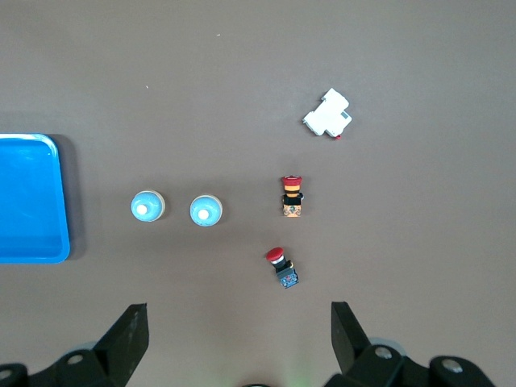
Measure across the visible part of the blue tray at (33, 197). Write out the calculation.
Real size ≈ 26.3 cm
Opposite edges: (35, 134), (35, 263)
Apparent size = 263 - 134 = 129 px
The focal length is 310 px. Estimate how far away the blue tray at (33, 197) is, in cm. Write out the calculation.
Distance from the camera = focal length * real size / apparent size = 310 * 26.3 / 129 = 63.2 cm
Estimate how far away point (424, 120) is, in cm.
59.3
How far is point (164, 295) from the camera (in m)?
0.678
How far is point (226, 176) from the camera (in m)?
0.626
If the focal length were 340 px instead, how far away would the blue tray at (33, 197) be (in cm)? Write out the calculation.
Distance from the camera = focal length * real size / apparent size = 340 * 26.3 / 129 = 69.3 cm
